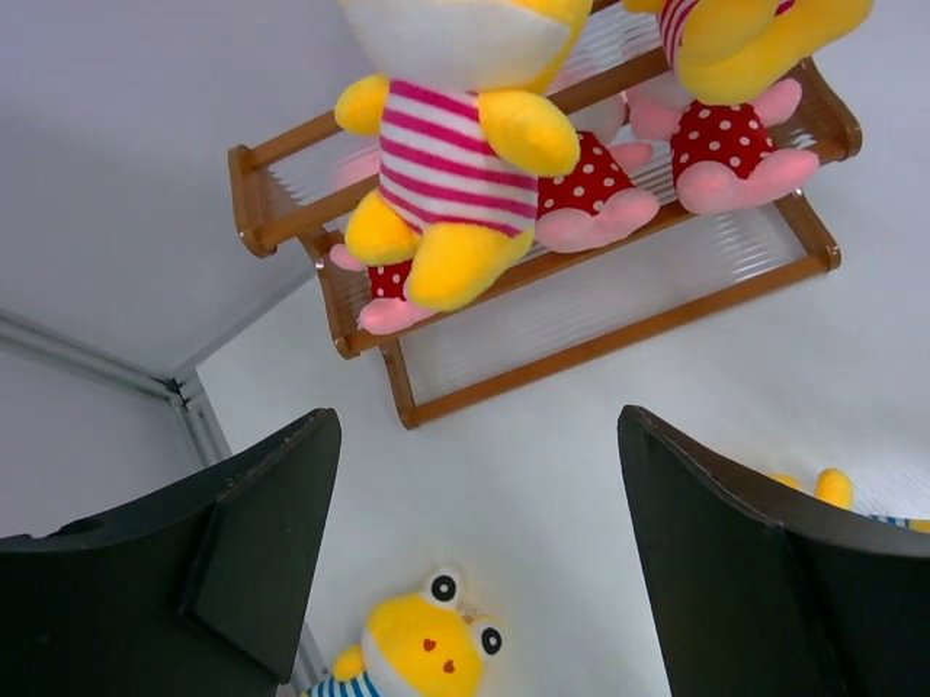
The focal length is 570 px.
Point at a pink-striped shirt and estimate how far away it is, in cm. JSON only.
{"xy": [443, 174], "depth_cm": 23.3}
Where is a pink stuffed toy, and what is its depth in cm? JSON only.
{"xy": [728, 166], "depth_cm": 43.4}
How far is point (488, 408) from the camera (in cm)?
64.7
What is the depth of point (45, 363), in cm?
65.0
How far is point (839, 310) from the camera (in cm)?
57.7
